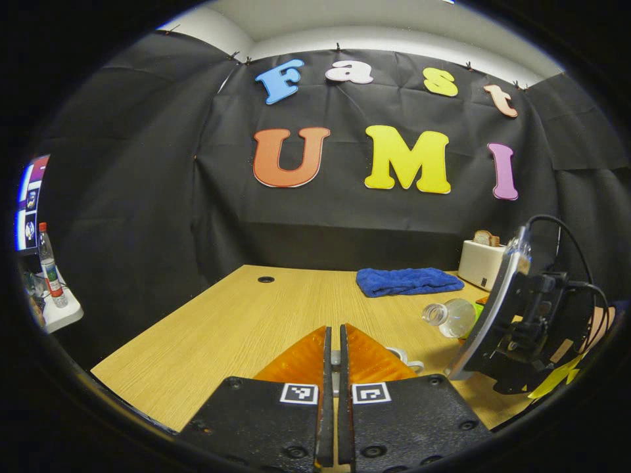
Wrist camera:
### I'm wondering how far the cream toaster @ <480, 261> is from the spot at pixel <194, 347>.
The distance is about 75 cm.

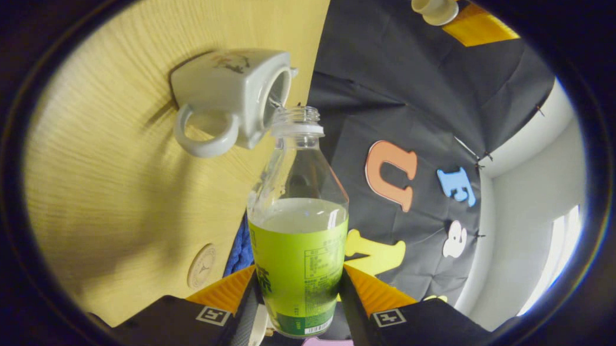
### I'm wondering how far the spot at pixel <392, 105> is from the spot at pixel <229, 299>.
The distance is about 112 cm.

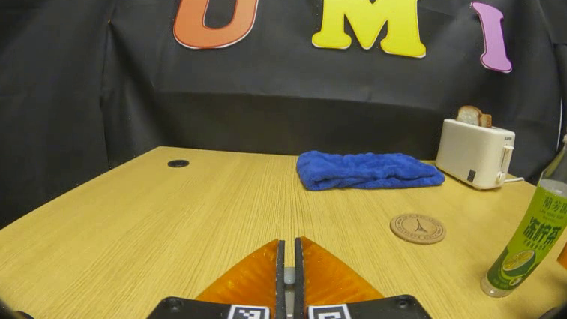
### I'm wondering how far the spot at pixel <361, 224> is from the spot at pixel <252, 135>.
The distance is about 41 cm.

